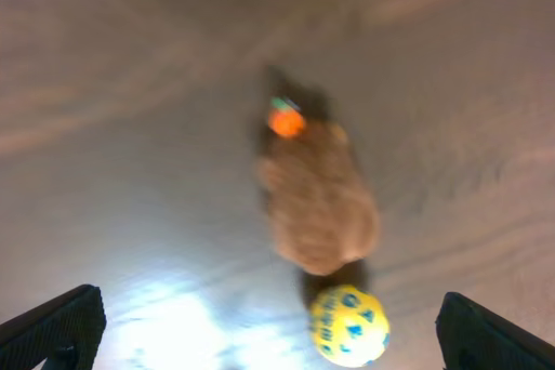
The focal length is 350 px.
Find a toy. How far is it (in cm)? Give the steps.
Pixel: (348, 327)
Opposite edges: (311, 326), (388, 326)
Apparent size = 388 - 311 = 77 px
Real size ≈ 6.3 cm
Distance = focal length × real size / apparent size = 350 × 6.3 / 77 = 28.6 cm
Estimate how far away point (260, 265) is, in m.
0.320
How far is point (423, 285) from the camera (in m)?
0.344
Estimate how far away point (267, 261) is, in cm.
32.0
